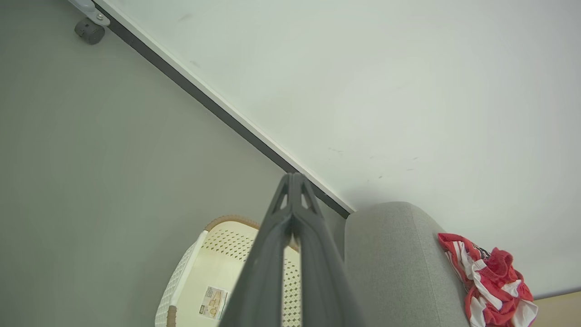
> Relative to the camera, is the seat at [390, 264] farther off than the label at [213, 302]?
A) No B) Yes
B)
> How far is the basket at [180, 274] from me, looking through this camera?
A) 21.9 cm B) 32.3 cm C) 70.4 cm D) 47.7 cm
B)
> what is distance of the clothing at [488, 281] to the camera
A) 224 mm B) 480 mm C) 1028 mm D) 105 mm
B)
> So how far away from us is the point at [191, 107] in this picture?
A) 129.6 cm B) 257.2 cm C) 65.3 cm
C)
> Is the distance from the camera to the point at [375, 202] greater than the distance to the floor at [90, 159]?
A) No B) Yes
B)
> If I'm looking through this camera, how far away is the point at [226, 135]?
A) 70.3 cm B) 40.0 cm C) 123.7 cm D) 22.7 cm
A)
